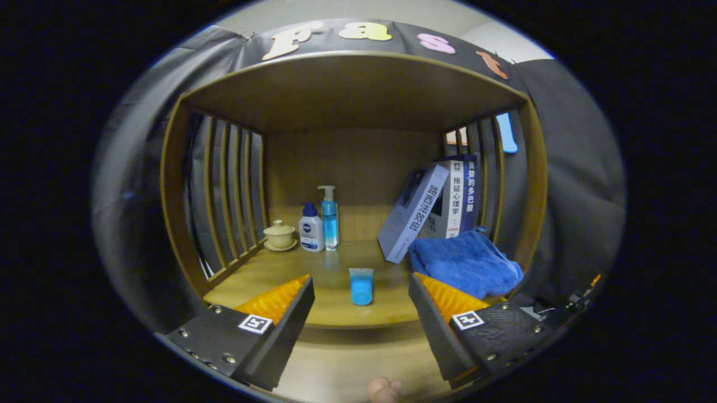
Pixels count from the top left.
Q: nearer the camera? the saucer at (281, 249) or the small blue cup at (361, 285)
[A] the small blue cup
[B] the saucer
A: [A]
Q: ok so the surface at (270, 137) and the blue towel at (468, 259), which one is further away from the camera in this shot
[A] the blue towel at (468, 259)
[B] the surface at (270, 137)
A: [B]
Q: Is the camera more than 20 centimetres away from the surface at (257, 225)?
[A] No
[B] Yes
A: [B]
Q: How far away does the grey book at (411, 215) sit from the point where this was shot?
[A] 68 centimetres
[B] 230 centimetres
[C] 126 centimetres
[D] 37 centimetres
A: [D]
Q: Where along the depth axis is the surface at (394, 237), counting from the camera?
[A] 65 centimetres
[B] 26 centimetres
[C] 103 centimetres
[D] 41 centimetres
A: [D]
